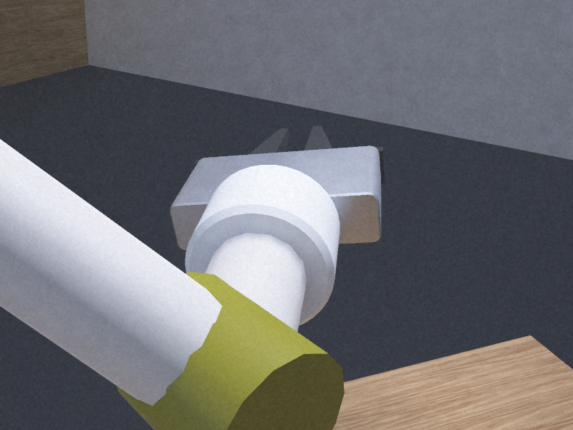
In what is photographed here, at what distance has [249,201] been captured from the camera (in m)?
0.29

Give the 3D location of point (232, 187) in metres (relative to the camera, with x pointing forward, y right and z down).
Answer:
(0.307, -0.026, -0.013)

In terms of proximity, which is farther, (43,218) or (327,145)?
(327,145)

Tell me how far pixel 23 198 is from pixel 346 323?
1630 mm

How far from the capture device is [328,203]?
12.51 inches

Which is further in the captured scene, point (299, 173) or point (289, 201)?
point (299, 173)

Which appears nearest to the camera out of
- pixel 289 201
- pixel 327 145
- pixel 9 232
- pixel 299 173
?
pixel 9 232

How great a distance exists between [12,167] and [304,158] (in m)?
0.19

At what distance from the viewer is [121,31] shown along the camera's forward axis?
13.263ft

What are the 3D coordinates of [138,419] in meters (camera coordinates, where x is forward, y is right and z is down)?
(1.412, -0.323, 0.446)

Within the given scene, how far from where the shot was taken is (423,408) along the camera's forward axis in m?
0.53

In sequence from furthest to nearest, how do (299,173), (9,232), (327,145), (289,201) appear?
(327,145), (299,173), (289,201), (9,232)

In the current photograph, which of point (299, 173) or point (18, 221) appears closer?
point (18, 221)

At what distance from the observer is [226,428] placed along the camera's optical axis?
194mm

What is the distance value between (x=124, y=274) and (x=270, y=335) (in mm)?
52

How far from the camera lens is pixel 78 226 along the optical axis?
21.1 cm

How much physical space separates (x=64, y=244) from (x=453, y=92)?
3268 millimetres

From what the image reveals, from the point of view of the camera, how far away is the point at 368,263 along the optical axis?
2100mm

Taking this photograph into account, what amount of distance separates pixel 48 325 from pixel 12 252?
0.088 ft

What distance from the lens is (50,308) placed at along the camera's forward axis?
0.675 ft

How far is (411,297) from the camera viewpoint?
6.339 feet

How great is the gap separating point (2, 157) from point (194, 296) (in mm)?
78

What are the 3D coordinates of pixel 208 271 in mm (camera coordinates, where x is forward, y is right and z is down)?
(276, -33, 24)
